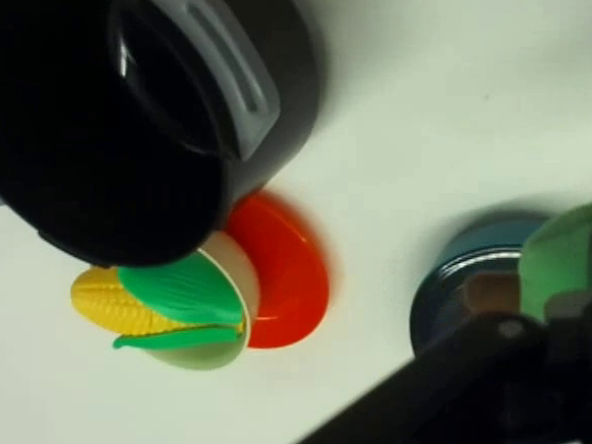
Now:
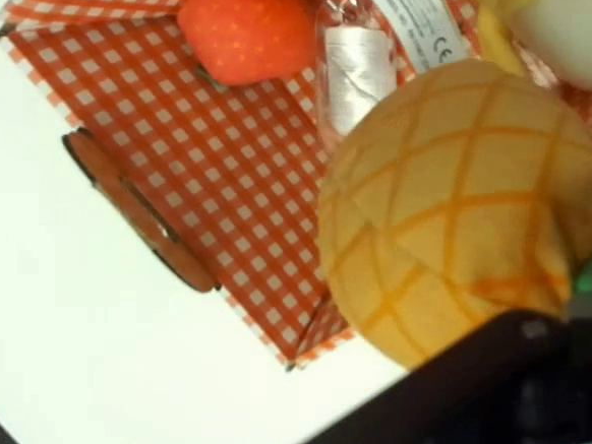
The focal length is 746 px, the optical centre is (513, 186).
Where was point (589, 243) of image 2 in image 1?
moved
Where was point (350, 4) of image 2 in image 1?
out of view
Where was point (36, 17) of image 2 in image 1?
out of view
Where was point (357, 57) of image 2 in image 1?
out of view
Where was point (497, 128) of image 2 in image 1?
out of view
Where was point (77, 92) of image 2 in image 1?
out of view
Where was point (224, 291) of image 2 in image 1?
out of view
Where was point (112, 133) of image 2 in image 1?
out of view
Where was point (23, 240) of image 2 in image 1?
out of view
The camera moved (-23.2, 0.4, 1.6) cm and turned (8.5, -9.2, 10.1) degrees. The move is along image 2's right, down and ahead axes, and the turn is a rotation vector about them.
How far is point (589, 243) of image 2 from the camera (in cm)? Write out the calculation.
Match in image 1: it moved, so can't triangulate
Depth by eye ≈ 16.9 cm
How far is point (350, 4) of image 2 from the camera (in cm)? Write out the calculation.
Match in image 1: out of view, so can't triangulate
Depth by eye ≈ 32.8 cm
